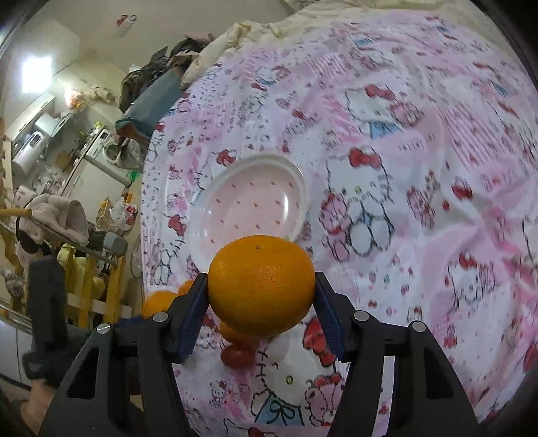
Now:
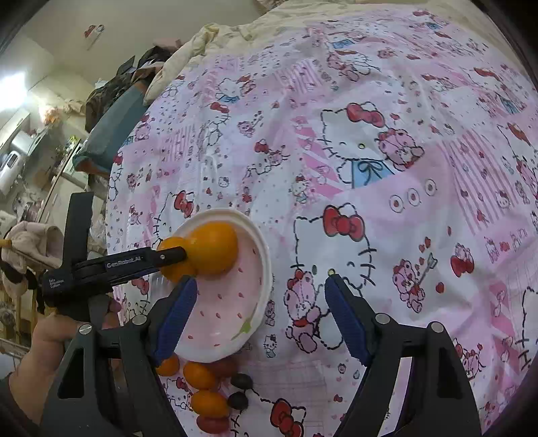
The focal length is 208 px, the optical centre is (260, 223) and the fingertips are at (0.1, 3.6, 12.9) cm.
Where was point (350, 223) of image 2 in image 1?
[370, 158]
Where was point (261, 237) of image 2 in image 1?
[299, 172]
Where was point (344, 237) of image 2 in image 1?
[366, 167]
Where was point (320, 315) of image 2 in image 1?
[352, 223]
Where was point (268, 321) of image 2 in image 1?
[305, 237]
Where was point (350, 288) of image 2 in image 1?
[374, 201]
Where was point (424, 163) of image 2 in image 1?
[424, 123]
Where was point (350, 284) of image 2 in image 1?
[373, 198]
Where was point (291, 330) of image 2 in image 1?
[327, 239]
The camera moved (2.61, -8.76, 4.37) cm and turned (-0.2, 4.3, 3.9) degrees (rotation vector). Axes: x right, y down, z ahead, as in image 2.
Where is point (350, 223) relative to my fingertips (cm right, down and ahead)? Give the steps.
Same point in image 1: (370, 158)
Lens distortion: too large to triangulate
Estimated depth ≈ 18.2 cm
Right of the camera ≈ 8.4 cm
Down from the camera ≈ 0.0 cm
From the fingertips = (right, down, depth) - fingertips = (8.4, 0.0, 18.2) - (0.1, 3.6, 12.9) = (8.3, -3.6, 5.3) cm
Between the fingers? no
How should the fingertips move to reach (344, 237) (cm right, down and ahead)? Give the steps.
Same point in image 1: (366, 167)
Lens distortion: too large to triangulate
Estimated depth ≈ 18.1 cm
Right of the camera ≈ 7.8 cm
Down from the camera ≈ 1.3 cm
From the fingertips = (right, down, depth) - fingertips = (7.8, 1.3, 18.1) - (0.1, 3.6, 12.9) = (7.7, -2.3, 5.2) cm
Between the fingers? no
